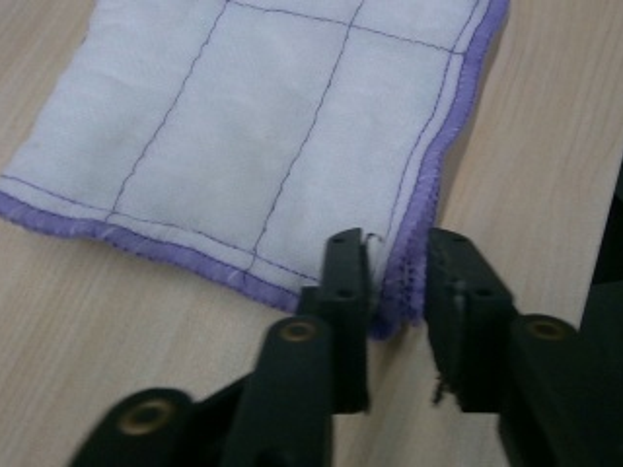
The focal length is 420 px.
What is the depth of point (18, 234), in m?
0.134
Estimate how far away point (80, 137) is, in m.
0.134
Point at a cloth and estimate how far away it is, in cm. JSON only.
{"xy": [252, 121], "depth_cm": 13.7}
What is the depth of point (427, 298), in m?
0.094
